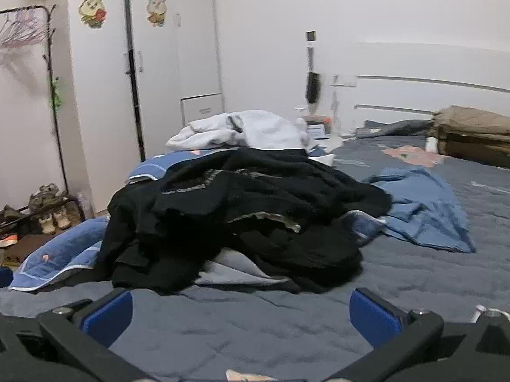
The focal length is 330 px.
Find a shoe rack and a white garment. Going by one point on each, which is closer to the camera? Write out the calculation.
Shoe rack: at (13, 220), depth ≈ 165.9 cm
White garment: at (245, 131), depth ≈ 114.8 cm
Depths: 114.8 < 165.9
Closer: white garment
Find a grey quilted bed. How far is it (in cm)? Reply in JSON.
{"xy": [446, 291], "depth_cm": 43.9}
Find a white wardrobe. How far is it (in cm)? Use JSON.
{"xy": [129, 59], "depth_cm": 183.1}
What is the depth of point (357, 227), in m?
0.580
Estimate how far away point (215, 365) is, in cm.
36.2
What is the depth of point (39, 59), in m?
1.740
